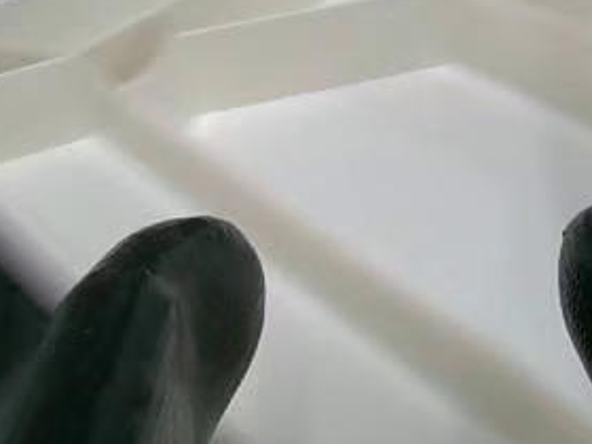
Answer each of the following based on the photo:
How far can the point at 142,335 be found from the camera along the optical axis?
71 millimetres

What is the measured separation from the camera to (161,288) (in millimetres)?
78

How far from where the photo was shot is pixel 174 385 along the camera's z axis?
7.2cm

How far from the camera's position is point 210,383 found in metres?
0.09

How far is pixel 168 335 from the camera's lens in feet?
0.24
